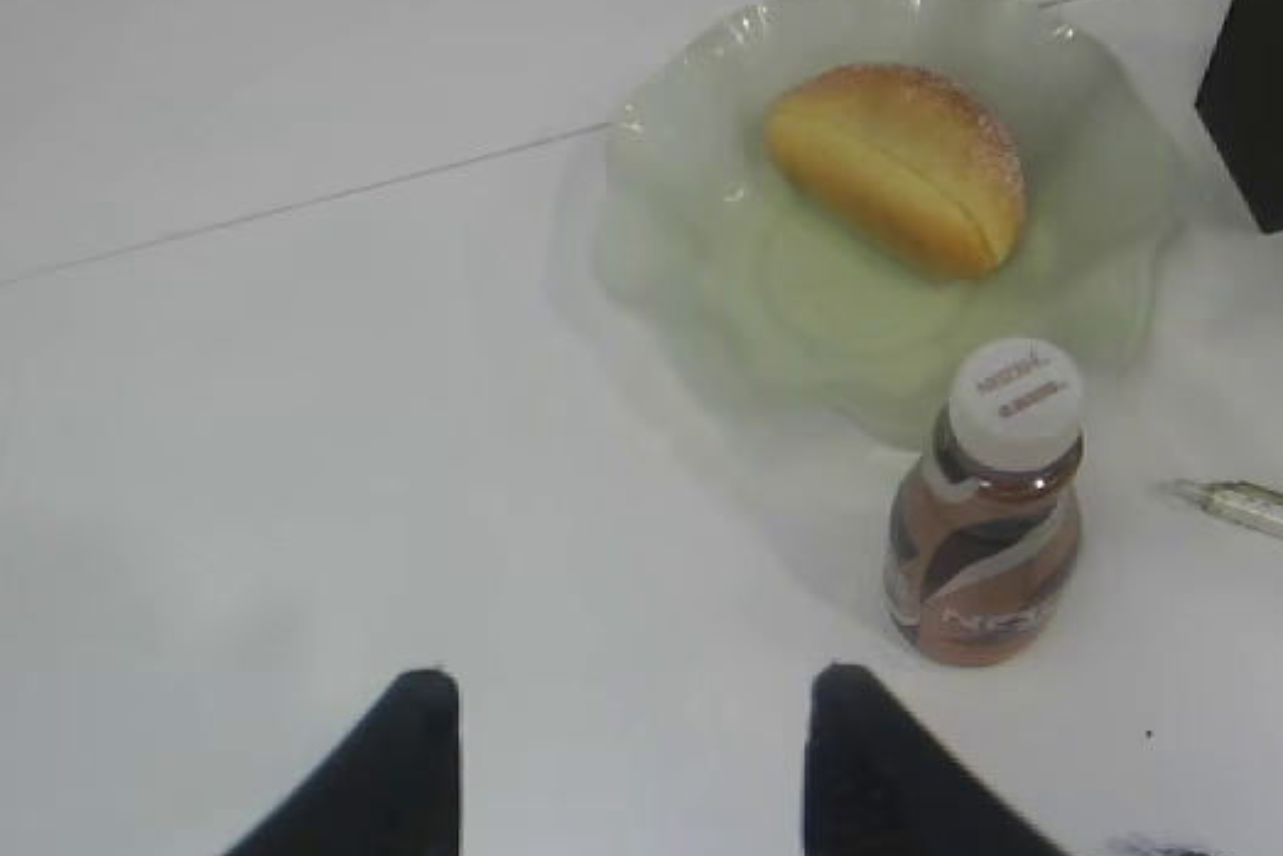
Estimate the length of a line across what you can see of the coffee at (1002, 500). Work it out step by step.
Real span ≈ 5.3 cm
Edge pixels: (893, 498), (1077, 503)
Apparent span = sqrt((1077 - 893)^2 + (503 - 498)^2) = 184 px
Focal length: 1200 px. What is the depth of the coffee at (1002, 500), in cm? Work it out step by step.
Depth = focal length * real span / apparent span = 1200 * 5.3 / 184 = 34.6 cm
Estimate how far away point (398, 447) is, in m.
0.51
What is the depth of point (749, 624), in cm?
45.2
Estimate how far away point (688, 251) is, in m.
0.51
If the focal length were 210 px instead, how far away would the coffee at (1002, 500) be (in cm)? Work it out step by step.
Depth = focal length * real span / apparent span = 210 * 5.3 / 184 = 6.0 cm
